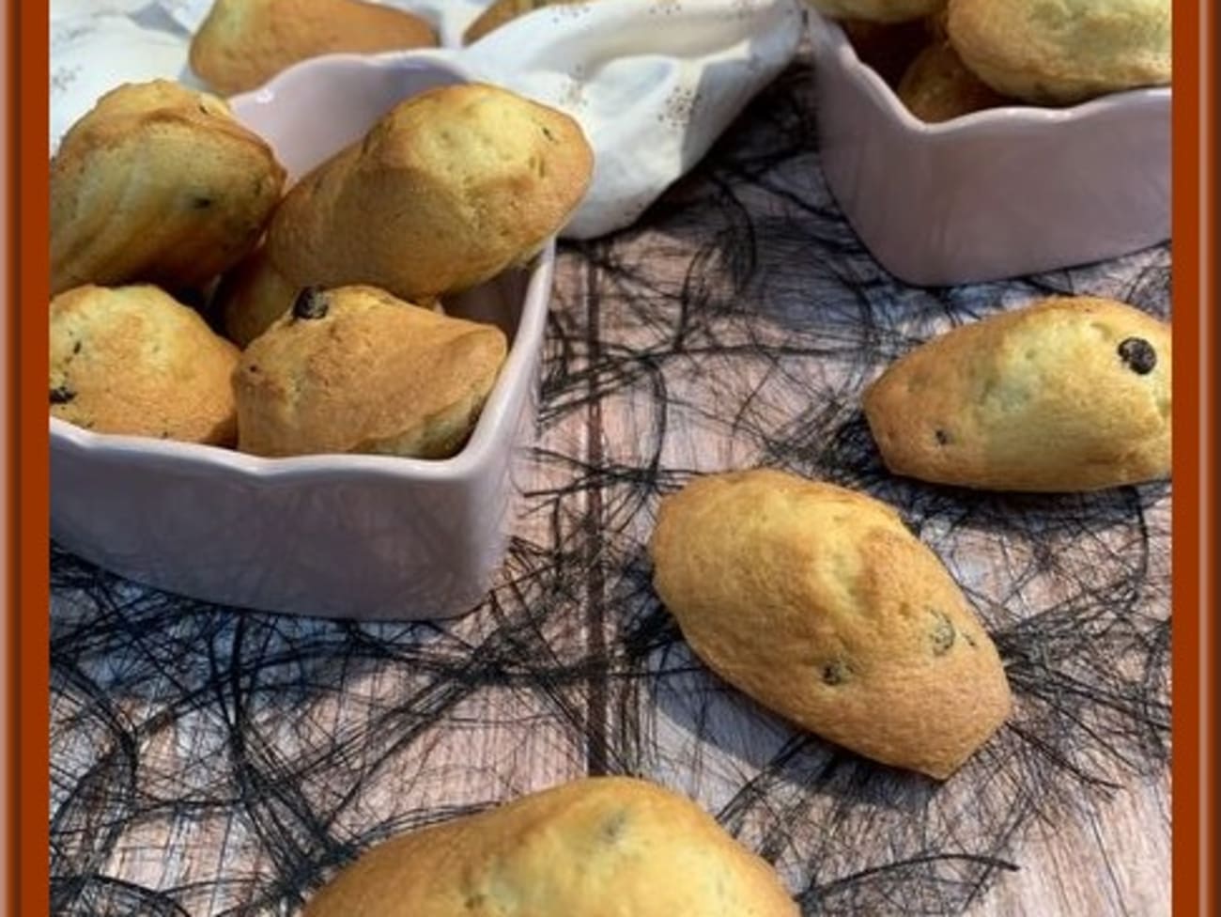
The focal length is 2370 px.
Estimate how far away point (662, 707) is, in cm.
43.5
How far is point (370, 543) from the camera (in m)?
0.43
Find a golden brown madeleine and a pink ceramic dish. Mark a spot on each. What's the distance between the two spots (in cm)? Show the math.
Golden brown madeleine: pixel (830, 615), depth ≈ 41.4 cm
Pink ceramic dish: pixel (316, 498), depth ≈ 42.0 cm
Difference across the image ≈ 9.3 cm
Depth difference = 42.0 - 41.4 = 0.6 cm
Straight-line distance = sqrt(difference across the image^2 + depth difference^2) = sqrt(9.3^2 + 0.6^2) = 9.3 cm
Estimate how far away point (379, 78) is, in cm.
51.1
